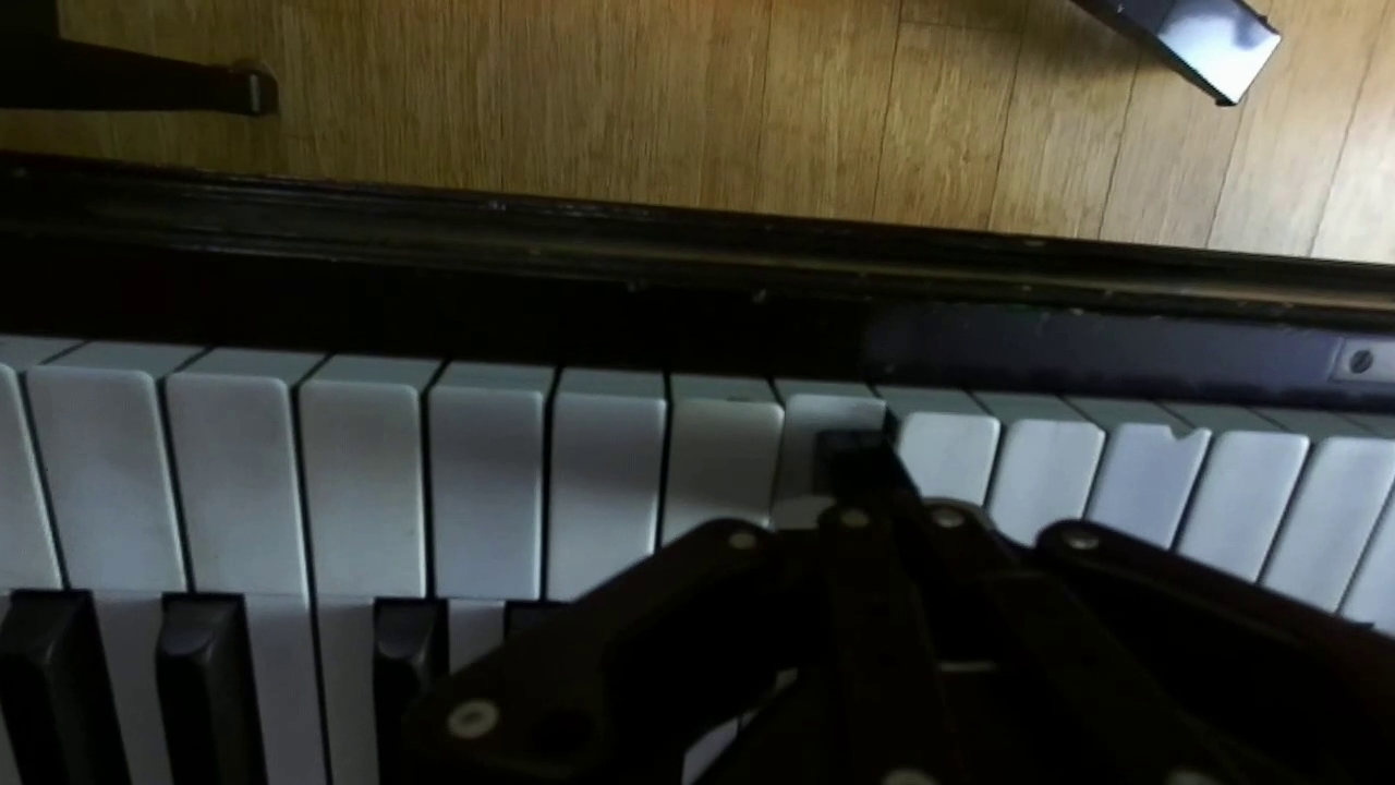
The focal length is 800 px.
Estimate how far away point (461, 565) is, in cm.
16.3
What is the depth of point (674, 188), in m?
0.838
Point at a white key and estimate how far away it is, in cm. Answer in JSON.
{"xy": [607, 405], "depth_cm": 15.4}
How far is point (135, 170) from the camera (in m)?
0.186
